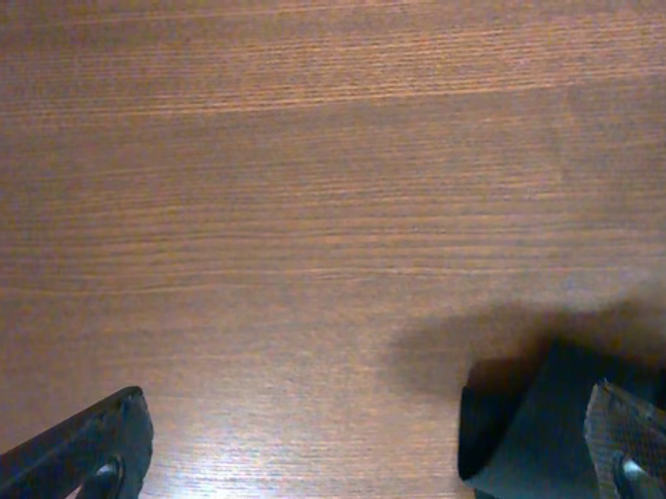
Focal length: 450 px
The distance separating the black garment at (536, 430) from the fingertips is 16.4 cm.
